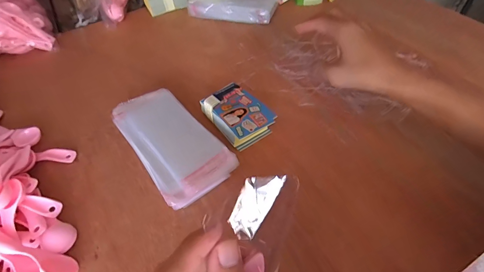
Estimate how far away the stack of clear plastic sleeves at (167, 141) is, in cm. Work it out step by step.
Edges: (145, 93), (209, 191)
True span ≈ 16.6 cm
Span in pixels = √((209 - 145)² + (191 - 93)²) = 117 px
Focal length ≈ 290 px
Depth = focal length · true span / span in pixels = 290 · 16.6 / 117 = 41.1 cm
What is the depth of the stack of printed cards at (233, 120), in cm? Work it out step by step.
Edges: (218, 90), (261, 138)
True span ≈ 9.5 cm
Span in pixels = √((261 - 218)² + (138 - 90)²) = 64 px
Depth = focal length · true span / span in pixels = 290 · 9.5 / 64 = 43.0 cm
